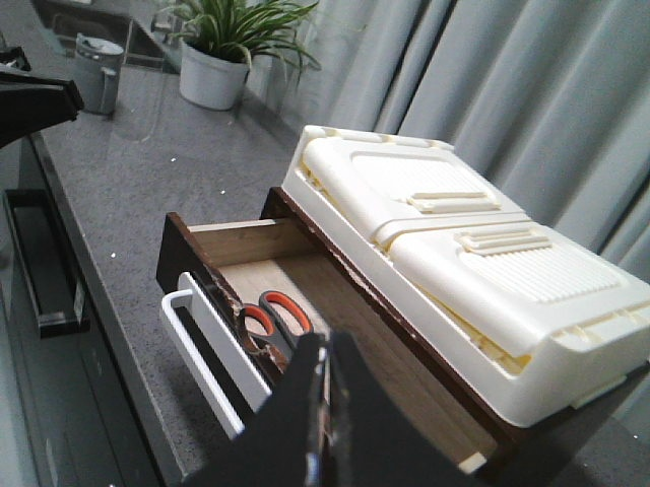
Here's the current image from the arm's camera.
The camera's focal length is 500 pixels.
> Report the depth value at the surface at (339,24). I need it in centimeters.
106.3 centimeters or so.
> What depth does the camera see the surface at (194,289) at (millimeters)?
That's 411 millimeters.
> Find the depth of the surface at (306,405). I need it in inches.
Somewhere near 3.2 inches.
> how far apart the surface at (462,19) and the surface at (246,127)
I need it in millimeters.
About 511 millimeters, straight-line.
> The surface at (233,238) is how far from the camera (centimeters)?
Estimated at 49.2 centimeters.
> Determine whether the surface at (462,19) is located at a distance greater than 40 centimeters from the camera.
Yep
